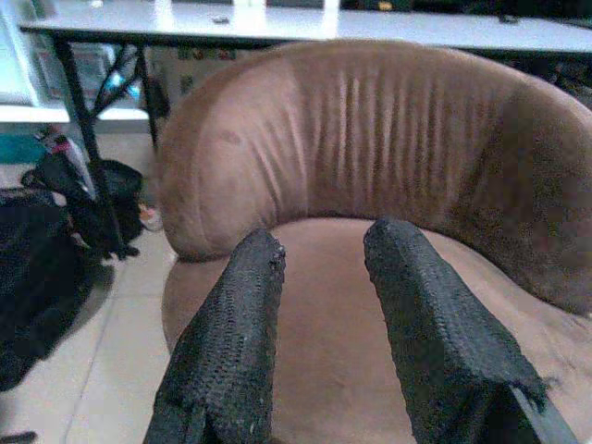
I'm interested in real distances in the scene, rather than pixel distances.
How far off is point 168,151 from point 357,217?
442 mm

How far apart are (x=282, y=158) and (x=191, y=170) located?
208 mm

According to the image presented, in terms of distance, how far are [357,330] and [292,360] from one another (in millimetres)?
110

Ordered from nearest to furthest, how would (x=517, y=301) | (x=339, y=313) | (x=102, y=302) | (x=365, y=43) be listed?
(x=339, y=313) → (x=517, y=301) → (x=365, y=43) → (x=102, y=302)

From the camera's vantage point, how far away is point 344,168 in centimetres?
82.9

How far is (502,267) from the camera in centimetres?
76.9

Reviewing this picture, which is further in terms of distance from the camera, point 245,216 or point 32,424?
point 32,424

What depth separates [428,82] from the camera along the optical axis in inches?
31.38

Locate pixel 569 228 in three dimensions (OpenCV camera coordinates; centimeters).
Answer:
(46.0, 1.1, 63.9)

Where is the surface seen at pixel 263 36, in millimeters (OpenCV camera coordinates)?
(-84, -436, 888)

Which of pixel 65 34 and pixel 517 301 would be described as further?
pixel 65 34

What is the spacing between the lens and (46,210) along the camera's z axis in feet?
3.537

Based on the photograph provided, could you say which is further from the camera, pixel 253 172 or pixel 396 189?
pixel 396 189

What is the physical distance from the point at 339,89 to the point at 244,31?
1.047 feet

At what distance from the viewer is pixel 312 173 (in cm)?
82.6

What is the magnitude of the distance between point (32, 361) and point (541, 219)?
1177 millimetres

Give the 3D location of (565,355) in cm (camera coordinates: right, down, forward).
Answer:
(42.1, 21.2, 59.5)

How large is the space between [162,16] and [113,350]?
951 millimetres

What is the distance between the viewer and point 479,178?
0.776 meters

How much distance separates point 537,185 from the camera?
0.687 metres

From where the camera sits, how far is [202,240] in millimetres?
688

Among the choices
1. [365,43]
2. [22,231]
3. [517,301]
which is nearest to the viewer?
[517,301]

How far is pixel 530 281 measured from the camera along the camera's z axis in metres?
0.712
